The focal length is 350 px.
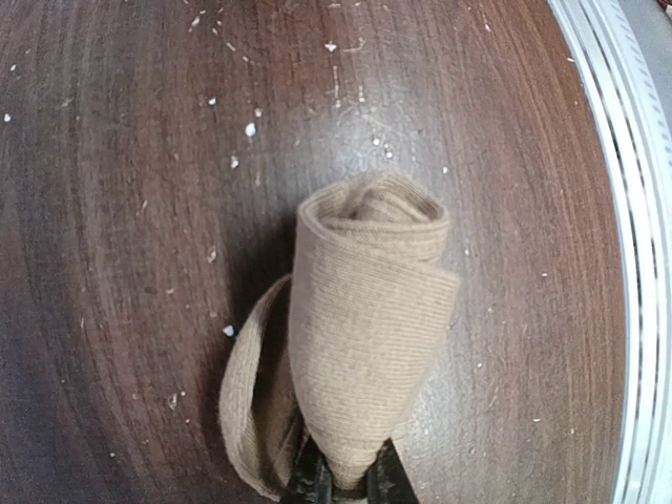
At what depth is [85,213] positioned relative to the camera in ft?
0.279

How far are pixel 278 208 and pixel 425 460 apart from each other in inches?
4.00

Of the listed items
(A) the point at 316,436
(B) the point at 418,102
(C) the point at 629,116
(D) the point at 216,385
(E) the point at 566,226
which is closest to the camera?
(A) the point at 316,436

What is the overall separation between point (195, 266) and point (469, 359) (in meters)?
0.098

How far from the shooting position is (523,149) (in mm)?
136

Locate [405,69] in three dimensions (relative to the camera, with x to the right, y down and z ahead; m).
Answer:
(0.023, -0.074, 0.120)

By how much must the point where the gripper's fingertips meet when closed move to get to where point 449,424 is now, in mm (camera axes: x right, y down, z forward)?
(37, 6, 24)

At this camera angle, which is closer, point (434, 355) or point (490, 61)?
point (434, 355)

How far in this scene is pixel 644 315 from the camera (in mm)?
163

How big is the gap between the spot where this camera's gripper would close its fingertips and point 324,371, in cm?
3.8

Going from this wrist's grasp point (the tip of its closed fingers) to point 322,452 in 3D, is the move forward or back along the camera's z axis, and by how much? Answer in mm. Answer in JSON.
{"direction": "back", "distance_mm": 20}

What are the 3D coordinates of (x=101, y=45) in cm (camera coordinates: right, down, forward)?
(-8.4, -7.5, 8.6)

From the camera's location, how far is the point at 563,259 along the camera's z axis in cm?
13.9

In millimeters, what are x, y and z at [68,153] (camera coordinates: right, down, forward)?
(-86, -34, 83)

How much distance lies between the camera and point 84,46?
0.275ft

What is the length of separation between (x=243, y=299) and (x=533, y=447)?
0.141 meters

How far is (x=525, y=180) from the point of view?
0.134 m

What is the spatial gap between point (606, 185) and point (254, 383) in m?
0.197

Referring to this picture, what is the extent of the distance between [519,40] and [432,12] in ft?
0.179

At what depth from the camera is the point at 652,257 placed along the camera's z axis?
0.169m

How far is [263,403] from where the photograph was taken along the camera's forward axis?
89 millimetres

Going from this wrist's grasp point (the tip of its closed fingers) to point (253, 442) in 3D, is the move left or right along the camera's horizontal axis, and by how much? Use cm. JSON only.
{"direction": "left", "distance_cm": 2.6}

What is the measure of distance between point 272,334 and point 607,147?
0.204 metres

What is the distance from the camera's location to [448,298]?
0.244 ft

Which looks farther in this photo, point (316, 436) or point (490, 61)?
point (490, 61)

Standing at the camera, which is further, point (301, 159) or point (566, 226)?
point (566, 226)

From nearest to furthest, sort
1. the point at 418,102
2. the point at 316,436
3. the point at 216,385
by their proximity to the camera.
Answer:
the point at 316,436 → the point at 216,385 → the point at 418,102
